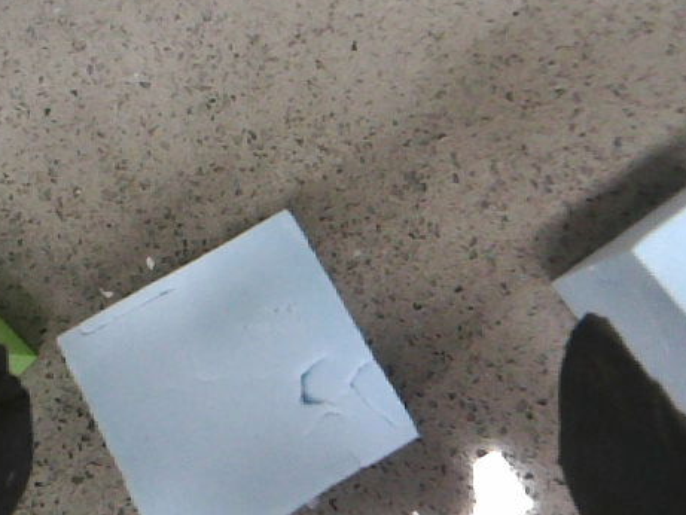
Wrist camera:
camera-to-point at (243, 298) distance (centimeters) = 16
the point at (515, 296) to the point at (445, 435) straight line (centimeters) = 5
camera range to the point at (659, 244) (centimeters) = 17
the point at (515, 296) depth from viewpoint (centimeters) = 23
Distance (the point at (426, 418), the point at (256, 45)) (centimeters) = 13
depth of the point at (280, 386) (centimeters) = 16
